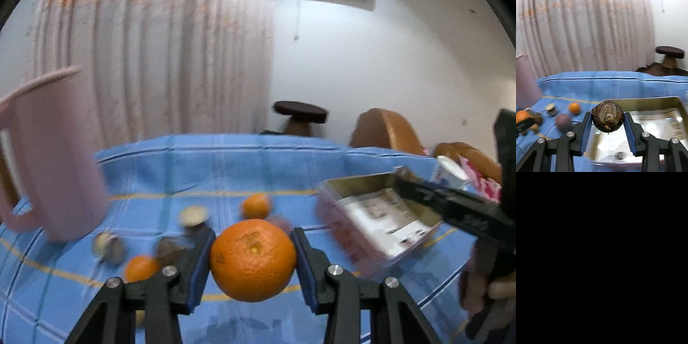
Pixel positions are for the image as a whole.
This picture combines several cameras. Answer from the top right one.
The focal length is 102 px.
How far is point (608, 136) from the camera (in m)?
0.204
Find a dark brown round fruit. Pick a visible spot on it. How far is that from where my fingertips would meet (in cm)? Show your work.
Where the fingertips would meet: pixel (607, 116), depth ≈ 12.9 cm
Dark brown round fruit: pixel (608, 117), depth ≈ 10.7 cm
Forward = object depth − fingertip depth = 10.7 − 12.9 = -2.2 cm
Right of the fingertips ≈ 0.0 cm
Down from the fingertips ≈ -0.5 cm
Distance = √(forward² + right² + down²) = √((-2.2)² + 0.0² + (-0.5)²) = 2.3 cm
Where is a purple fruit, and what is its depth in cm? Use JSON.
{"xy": [563, 122], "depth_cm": 20.1}
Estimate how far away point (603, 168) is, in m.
0.139
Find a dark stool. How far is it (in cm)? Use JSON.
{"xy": [670, 54], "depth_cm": 146.0}
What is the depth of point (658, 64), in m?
2.210
